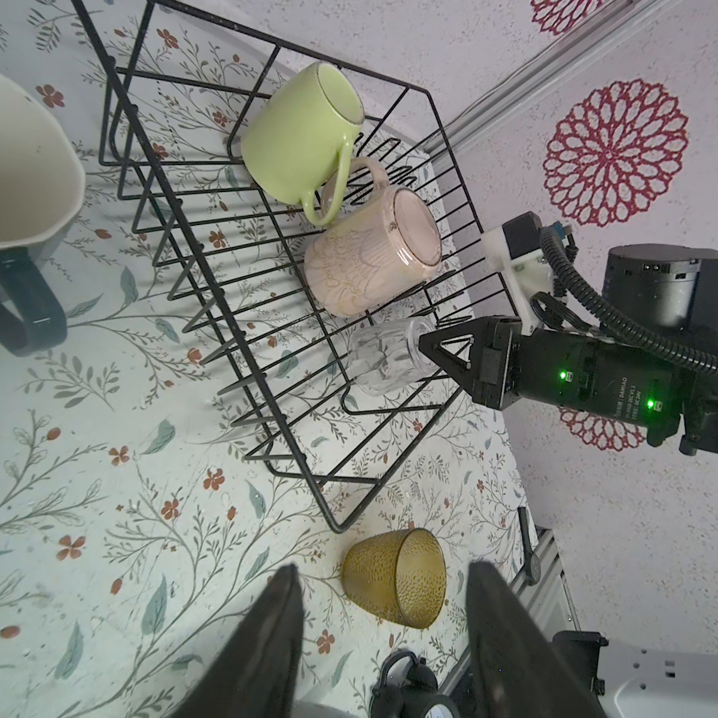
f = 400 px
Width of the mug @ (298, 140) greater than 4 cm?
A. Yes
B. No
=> A. Yes
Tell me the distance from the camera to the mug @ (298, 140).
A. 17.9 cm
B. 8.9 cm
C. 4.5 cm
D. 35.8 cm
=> D. 35.8 cm
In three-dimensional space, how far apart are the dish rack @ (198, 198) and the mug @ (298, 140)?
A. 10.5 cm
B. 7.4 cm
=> A. 10.5 cm
